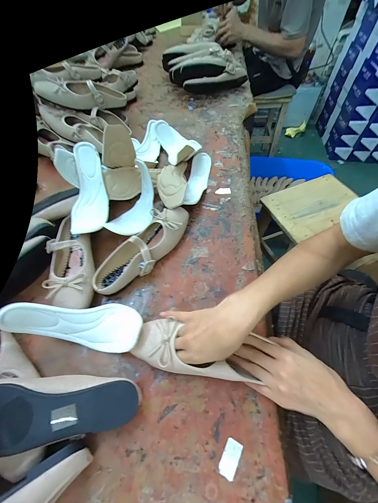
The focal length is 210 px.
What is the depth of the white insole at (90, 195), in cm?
47.7
